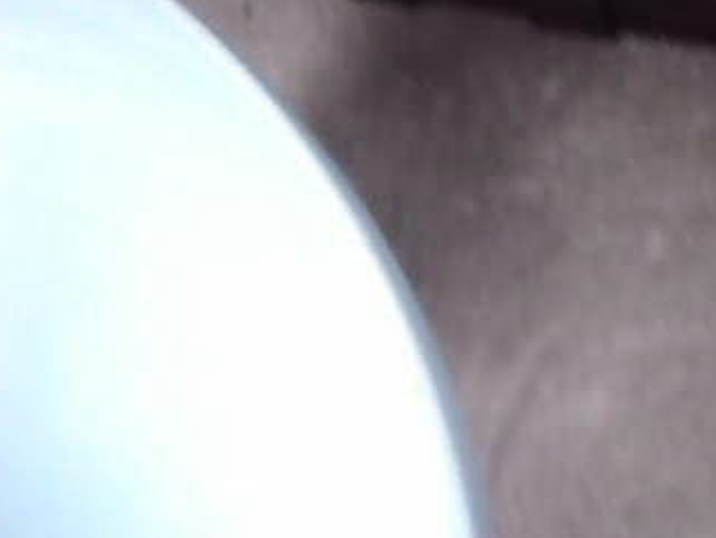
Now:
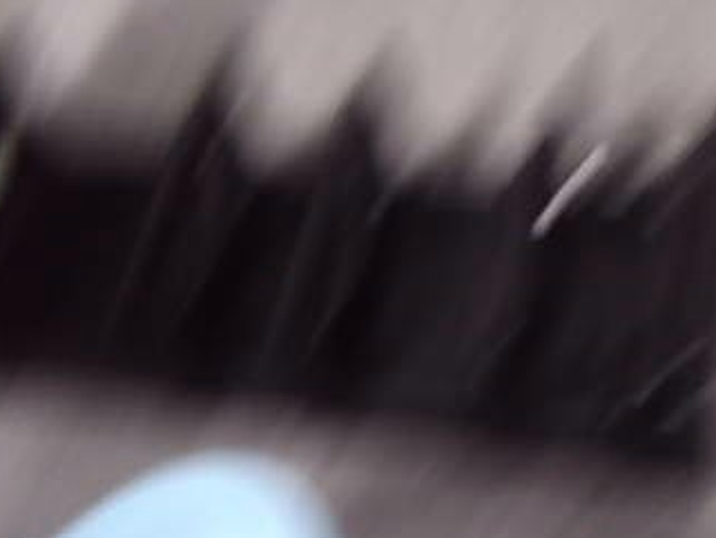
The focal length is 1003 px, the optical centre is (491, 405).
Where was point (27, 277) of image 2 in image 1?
out of view
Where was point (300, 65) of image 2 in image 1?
out of view
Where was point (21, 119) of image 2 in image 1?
out of view
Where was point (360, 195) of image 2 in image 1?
out of view
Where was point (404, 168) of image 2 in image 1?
out of view
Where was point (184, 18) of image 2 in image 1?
out of view
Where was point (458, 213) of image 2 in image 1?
out of view
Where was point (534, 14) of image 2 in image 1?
out of view
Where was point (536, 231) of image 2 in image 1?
out of view
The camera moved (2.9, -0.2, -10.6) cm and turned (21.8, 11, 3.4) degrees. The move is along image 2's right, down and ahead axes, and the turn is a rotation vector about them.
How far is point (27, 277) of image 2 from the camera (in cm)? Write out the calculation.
In image 1: out of view, so can't triangulate
Depth by eye ~ 42.9 cm
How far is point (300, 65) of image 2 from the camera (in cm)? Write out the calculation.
In image 1: out of view, so can't triangulate
Depth by eye ~ 46.4 cm
